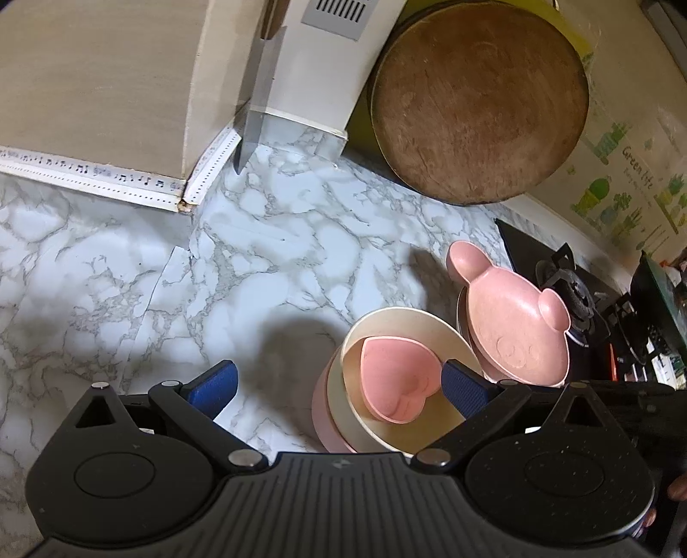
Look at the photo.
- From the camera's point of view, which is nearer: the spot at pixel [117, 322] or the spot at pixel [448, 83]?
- the spot at pixel [117, 322]
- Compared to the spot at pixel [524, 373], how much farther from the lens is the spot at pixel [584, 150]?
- ~19.7 cm
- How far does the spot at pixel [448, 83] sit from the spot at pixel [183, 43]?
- ~35.7 cm
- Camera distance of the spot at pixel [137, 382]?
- ~21.1 cm
